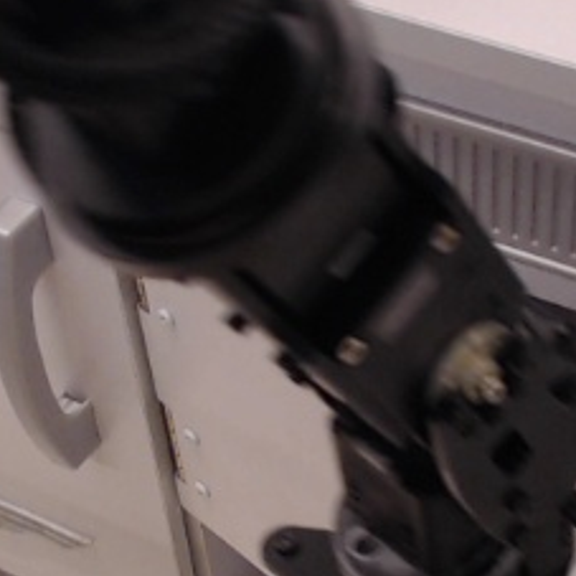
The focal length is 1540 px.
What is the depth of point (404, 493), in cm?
28.6
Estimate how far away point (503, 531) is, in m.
0.291
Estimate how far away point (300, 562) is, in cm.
36.6
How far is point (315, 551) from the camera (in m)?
0.367
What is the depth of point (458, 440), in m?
0.259
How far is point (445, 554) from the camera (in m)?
0.297
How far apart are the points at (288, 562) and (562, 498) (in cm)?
8.8
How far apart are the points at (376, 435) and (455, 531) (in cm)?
2.5
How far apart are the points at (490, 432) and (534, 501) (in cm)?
3.3
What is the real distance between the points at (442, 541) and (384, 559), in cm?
2.1
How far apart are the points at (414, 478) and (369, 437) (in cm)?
1.3
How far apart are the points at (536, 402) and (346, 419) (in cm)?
3.9
